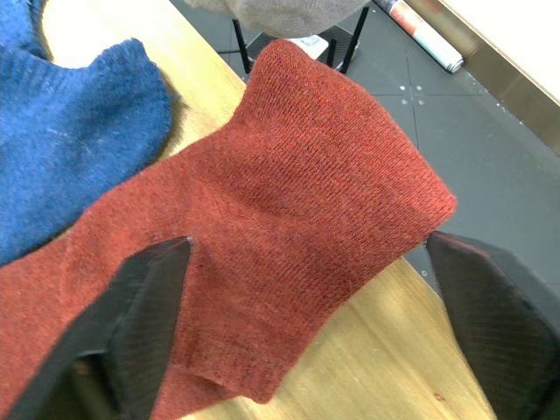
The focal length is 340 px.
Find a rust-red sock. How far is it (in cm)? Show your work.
Pixel: (289, 200)
Edges: (125, 183), (285, 375)
Size in the image = √((285 − 125)² + (375 − 183)²) = 250 px
True size ≈ 8.6 cm
Distance = focal length × true size ÷ size in the image = 340 × 8.6 ÷ 250 = 11.7 cm
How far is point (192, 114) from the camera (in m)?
0.148
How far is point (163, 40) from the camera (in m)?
0.158
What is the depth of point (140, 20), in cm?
16.2
